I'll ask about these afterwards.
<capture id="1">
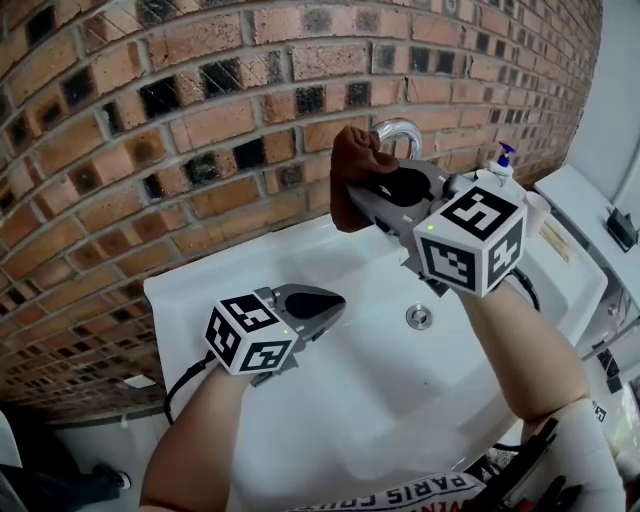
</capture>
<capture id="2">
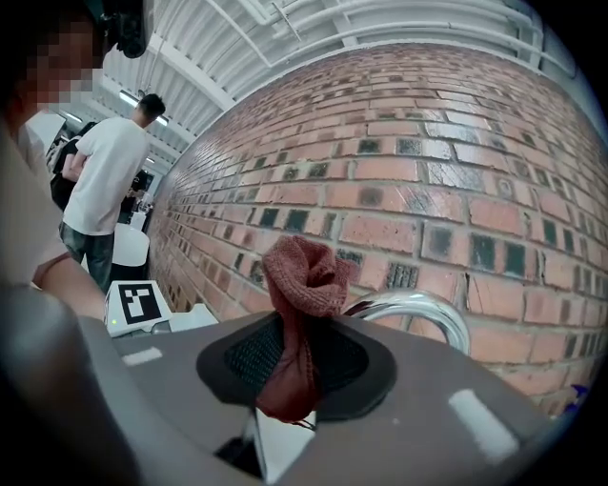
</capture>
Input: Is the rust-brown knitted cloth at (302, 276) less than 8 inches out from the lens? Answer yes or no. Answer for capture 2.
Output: yes
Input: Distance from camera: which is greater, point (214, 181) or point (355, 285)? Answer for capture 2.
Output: point (214, 181)
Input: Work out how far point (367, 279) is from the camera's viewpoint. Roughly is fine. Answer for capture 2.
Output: 8 inches
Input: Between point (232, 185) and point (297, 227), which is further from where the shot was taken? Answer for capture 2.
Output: point (232, 185)
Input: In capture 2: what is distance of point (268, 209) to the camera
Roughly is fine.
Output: 13 inches
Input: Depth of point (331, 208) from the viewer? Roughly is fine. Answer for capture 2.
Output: 10 inches
